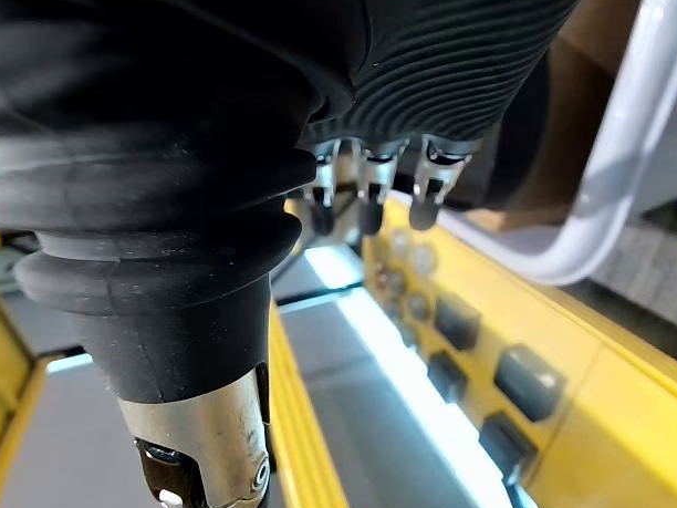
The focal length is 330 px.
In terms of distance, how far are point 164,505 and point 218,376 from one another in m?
0.05

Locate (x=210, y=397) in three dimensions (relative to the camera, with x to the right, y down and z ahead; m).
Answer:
(-0.031, 0.034, 0.077)

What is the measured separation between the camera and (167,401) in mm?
73

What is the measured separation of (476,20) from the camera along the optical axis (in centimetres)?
6.7

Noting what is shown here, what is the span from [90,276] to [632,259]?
30.81 inches

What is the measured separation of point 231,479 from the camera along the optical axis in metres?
0.09

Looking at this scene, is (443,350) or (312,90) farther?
(443,350)

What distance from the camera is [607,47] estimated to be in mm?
195

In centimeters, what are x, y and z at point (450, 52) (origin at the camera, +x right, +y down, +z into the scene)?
(2.4, -4.3, 7.5)

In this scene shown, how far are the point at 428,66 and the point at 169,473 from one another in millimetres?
117

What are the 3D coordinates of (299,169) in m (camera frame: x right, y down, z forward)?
(-0.008, -0.017, 0.068)

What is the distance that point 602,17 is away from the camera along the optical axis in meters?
0.19

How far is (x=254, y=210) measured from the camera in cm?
6.6

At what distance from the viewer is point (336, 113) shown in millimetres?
74

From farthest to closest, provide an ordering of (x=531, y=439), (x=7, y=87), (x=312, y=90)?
(x=531, y=439) → (x=312, y=90) → (x=7, y=87)

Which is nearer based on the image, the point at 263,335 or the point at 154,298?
the point at 154,298

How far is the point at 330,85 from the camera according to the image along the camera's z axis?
64 mm

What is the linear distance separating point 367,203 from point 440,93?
4.00 inches

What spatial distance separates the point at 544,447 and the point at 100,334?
737 millimetres

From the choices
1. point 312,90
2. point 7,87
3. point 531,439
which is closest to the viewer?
point 7,87

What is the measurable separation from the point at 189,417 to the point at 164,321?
0.095 ft

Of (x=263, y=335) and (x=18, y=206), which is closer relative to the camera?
(x=18, y=206)

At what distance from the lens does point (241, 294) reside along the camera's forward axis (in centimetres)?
7.0
